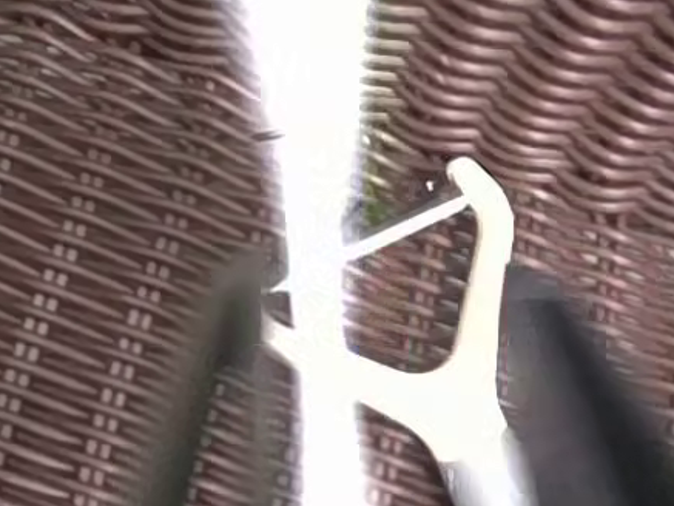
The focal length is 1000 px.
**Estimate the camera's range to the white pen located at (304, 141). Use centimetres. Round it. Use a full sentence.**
Measured from the camera, the white pen located at (304, 141) is 24 cm away.

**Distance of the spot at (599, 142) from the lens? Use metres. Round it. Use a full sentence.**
Measured from the camera, the spot at (599, 142) is 0.23 m away.

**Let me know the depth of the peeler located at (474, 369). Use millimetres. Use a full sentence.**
In camera coordinates, the peeler located at (474, 369) has a depth of 224 mm.

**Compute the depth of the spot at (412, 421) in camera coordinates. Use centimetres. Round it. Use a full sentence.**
The distance from the camera to the spot at (412, 421) is 22 cm.

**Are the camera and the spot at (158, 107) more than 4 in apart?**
yes

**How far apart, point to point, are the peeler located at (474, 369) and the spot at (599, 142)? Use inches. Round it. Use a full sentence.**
A string stretched from the peeler located at (474, 369) to the spot at (599, 142) would measure 2 in.

